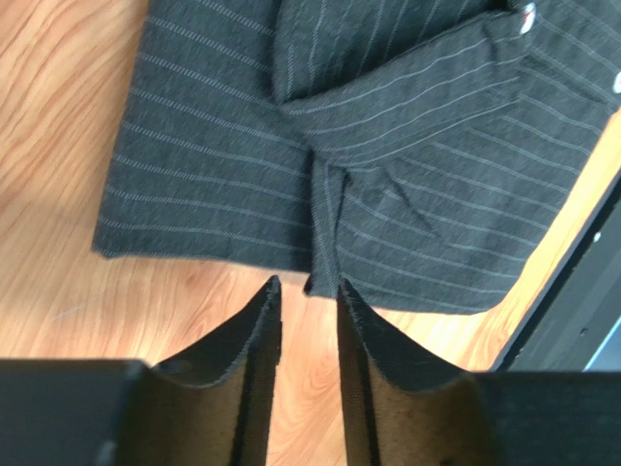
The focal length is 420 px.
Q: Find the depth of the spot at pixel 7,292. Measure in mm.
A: 164
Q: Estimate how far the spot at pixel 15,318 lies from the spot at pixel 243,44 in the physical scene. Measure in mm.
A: 142
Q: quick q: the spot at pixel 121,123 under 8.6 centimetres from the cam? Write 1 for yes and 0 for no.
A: 0
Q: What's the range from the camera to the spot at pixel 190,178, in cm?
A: 16.7
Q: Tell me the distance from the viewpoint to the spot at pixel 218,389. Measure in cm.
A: 5.1
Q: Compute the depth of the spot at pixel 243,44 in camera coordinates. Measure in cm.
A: 15.7
